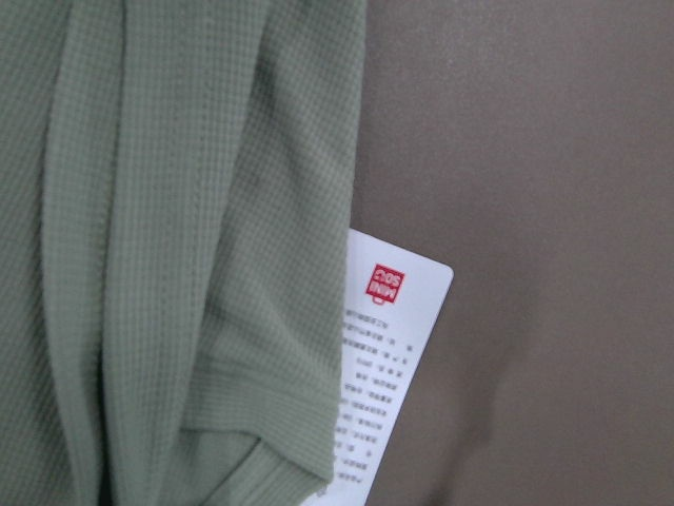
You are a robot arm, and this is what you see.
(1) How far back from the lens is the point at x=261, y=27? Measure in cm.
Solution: approx. 13.4 cm
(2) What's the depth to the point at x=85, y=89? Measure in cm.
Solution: approx. 12.9 cm
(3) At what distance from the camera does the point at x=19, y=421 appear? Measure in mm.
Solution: approx. 131 mm
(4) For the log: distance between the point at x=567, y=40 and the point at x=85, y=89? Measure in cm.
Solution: approx. 15.0 cm
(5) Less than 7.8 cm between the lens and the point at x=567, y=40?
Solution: no
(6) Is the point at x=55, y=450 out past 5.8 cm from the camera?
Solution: yes
